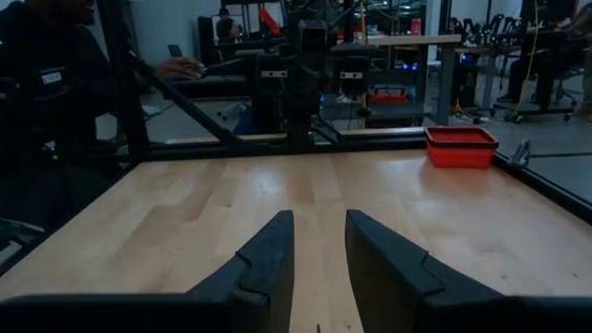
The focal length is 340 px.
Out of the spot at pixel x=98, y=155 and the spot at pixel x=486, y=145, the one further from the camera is the spot at pixel x=98, y=155.
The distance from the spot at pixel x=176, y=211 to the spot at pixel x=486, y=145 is fifty-three centimetres.
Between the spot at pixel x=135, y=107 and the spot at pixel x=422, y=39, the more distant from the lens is the spot at pixel x=422, y=39.
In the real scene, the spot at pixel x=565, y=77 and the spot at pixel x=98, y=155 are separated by four hundred fifty-six centimetres, point to point.
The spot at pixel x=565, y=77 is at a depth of three hundred seventy-one centimetres.
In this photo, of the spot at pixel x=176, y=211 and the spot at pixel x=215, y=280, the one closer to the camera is the spot at pixel x=215, y=280.
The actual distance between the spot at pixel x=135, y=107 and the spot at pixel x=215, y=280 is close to seventy-four centimetres.
